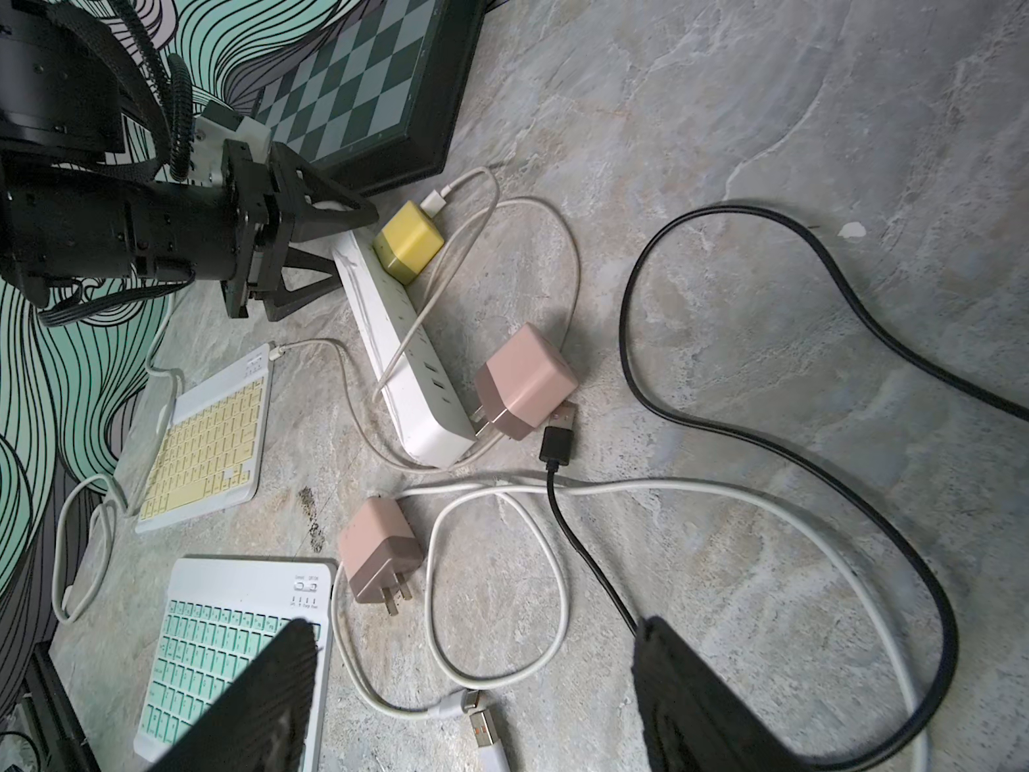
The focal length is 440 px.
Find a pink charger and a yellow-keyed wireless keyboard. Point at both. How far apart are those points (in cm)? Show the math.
Pink charger: at (526, 379), depth ≈ 22.4 cm
Yellow-keyed wireless keyboard: at (209, 444), depth ≈ 46.9 cm
Difference across the image ≈ 30.8 cm
Depth difference = 46.9 - 22.4 = 24.5 cm
Distance = sqrt(difference across the image^2 + depth difference^2) = sqrt(30.8^2 + 24.5^2) = 39.4 cm
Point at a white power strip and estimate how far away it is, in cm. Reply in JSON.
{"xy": [411, 360], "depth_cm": 26.2}
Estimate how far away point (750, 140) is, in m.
0.217
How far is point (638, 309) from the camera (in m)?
0.229
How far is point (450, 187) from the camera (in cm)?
34.0
